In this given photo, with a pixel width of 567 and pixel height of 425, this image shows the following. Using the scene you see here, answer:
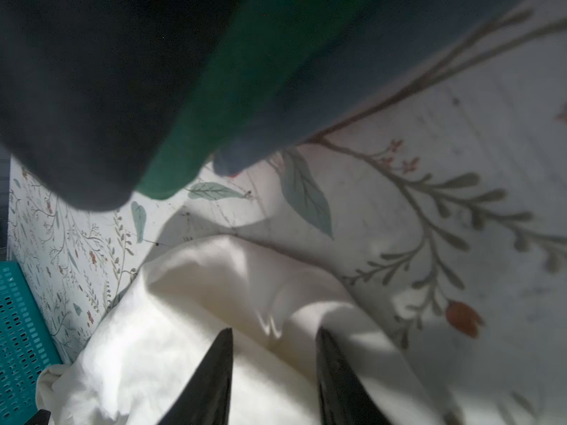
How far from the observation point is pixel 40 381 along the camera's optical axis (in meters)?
0.378

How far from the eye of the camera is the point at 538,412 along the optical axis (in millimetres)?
68

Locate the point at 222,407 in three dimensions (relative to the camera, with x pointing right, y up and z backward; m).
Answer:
(-0.020, -0.061, -0.080)

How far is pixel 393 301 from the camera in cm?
8.1

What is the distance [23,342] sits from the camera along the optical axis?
435 millimetres

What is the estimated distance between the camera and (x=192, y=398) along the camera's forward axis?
62mm

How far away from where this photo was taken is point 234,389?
0.108 m

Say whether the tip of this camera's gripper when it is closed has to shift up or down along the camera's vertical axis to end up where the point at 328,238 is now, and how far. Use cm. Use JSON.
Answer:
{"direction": "up", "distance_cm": 3.9}

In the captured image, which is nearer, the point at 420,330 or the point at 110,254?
the point at 420,330

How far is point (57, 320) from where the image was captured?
396mm

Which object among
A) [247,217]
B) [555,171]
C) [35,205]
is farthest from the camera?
[35,205]

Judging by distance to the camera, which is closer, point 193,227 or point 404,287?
point 404,287

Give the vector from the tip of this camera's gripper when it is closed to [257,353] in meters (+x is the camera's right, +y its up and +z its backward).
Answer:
(-0.006, -0.006, -0.004)

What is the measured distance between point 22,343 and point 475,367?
2.241 feet

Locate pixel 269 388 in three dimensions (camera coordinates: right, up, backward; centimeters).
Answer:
(-0.6, -6.5, -9.5)

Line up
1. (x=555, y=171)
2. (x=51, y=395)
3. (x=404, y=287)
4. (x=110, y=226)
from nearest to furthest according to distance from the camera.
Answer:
(x=555, y=171) < (x=404, y=287) < (x=110, y=226) < (x=51, y=395)

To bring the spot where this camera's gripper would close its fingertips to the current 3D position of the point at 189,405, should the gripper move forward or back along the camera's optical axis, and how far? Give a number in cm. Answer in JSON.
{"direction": "back", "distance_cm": 3.5}

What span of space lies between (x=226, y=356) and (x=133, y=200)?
125mm

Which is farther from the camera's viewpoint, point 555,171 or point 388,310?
point 388,310

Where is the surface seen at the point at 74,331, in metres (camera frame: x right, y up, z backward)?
(-0.309, -0.165, -0.344)

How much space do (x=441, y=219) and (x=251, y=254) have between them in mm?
71

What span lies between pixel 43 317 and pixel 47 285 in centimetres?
16.7

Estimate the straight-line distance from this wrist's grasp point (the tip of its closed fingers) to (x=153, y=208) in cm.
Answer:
10.6

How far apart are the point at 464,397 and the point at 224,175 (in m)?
0.112

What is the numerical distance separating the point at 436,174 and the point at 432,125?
12mm

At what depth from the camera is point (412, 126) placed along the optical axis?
66 mm

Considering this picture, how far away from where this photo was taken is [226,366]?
0.271 ft
